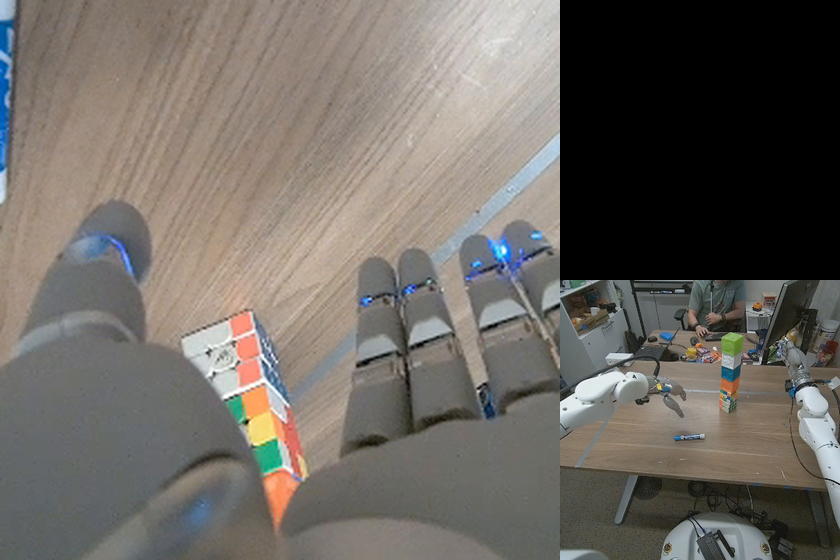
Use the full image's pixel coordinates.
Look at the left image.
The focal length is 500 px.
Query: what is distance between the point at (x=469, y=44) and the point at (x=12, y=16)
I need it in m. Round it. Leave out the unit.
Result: 0.20
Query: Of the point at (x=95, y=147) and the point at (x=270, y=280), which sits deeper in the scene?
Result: point at (x=270, y=280)
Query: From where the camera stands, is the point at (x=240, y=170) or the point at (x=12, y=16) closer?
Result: point at (x=12, y=16)
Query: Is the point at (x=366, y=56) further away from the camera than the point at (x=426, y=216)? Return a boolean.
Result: false
